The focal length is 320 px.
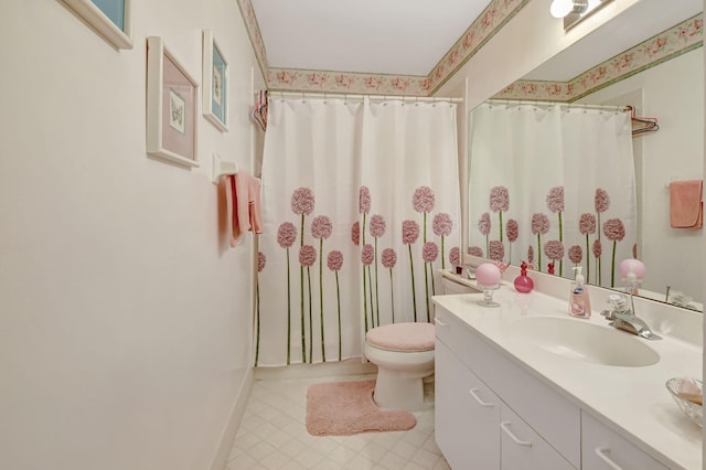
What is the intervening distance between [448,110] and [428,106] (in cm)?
15

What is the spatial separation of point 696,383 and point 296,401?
190cm

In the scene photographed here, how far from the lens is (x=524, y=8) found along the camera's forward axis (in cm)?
169

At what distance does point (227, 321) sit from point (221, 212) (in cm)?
56

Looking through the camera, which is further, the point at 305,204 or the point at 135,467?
the point at 305,204

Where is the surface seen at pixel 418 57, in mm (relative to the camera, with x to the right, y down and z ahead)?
(531, -1432, 2574)

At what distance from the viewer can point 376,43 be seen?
7.68ft

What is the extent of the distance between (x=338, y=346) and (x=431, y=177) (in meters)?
1.40

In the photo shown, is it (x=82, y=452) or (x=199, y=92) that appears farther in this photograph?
(x=199, y=92)

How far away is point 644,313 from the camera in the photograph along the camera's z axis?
3.63 ft

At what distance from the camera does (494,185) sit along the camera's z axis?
2002mm

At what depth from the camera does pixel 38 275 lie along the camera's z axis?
47cm

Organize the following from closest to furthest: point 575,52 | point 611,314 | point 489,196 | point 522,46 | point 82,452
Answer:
point 82,452 < point 611,314 < point 575,52 < point 522,46 < point 489,196

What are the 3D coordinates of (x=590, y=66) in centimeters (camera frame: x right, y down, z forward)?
(99, -70, 132)

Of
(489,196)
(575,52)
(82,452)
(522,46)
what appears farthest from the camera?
(489,196)

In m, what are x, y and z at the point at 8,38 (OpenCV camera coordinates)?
(-0.44, -0.25, 0.41)

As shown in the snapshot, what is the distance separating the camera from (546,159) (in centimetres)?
161

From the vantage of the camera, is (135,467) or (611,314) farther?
(611,314)

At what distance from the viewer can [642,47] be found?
3.66 feet

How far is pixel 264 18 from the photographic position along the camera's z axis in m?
2.05

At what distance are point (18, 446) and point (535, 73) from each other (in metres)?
2.13

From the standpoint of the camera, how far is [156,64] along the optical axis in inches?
30.4

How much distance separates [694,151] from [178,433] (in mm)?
1755
